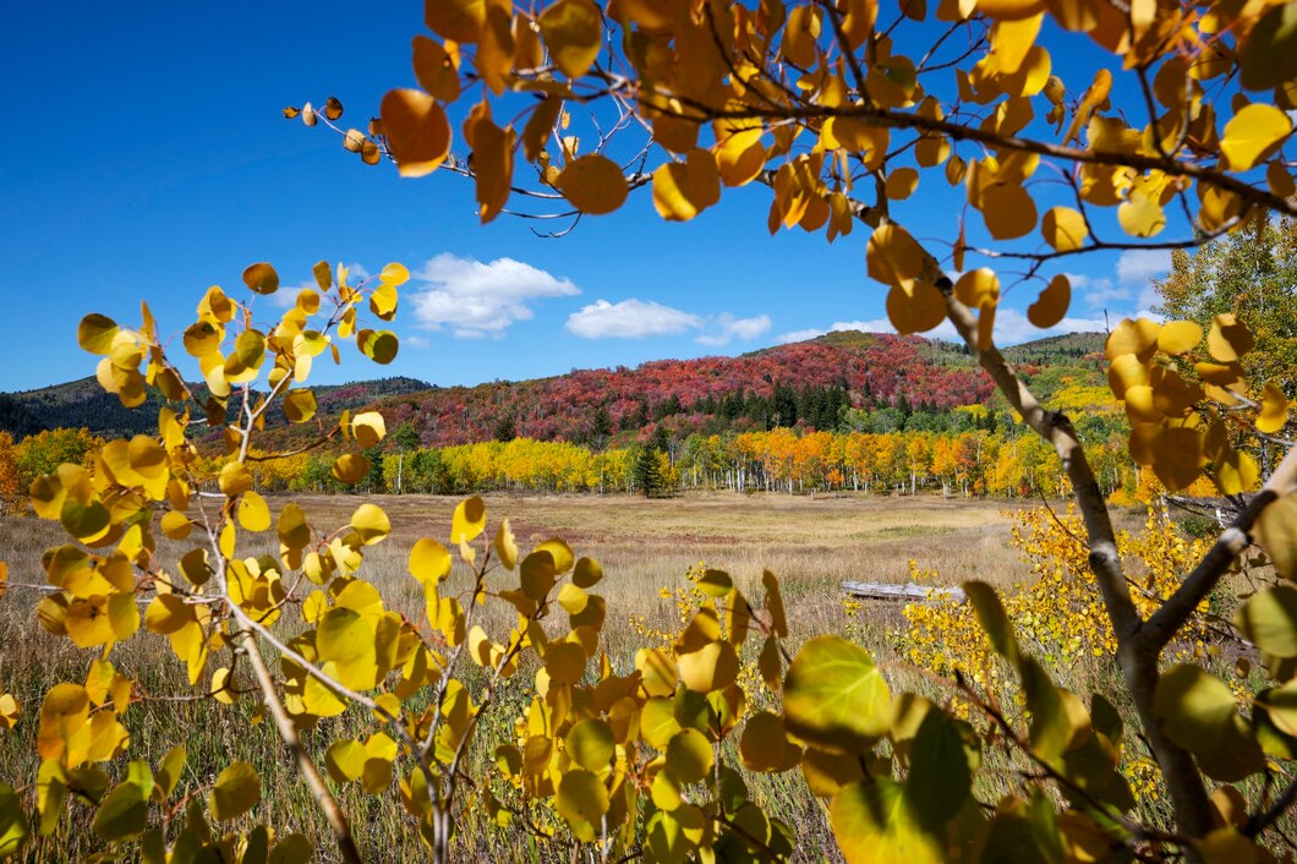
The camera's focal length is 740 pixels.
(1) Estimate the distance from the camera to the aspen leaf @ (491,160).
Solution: 33.2 centimeters.
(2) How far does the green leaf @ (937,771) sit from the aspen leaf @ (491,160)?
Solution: 32.9 centimeters.
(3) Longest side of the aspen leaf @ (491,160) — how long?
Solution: 5.0 centimeters.
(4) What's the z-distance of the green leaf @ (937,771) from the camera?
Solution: 31.8 centimeters.
